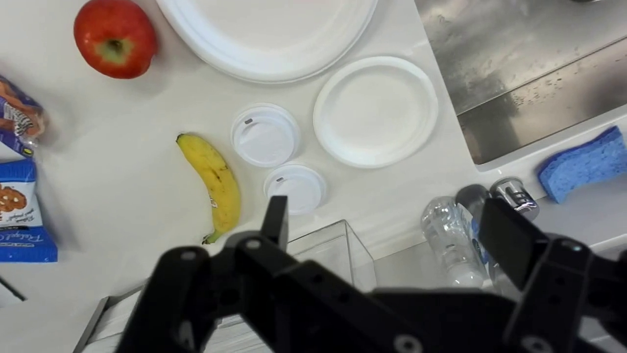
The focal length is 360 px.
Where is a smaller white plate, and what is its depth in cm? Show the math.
Pixel: (376, 112)
Opposite edges: (318, 139), (432, 84)
Size in the image = sqrt((432 - 318)**2 + (139 - 84)**2) = 127 px
Real size ~ 14.9 cm
Depth = focal length * real size / size in the image = 360 * 14.9 / 127 = 42.2 cm
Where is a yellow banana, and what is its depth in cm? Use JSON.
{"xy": [215, 181], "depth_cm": 46.9}
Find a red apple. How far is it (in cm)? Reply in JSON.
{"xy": [115, 39], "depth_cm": 32.8}
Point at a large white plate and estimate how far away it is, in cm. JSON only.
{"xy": [274, 41], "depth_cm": 39.0}
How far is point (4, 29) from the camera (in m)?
0.377
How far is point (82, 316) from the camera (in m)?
0.670
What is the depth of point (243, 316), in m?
0.115
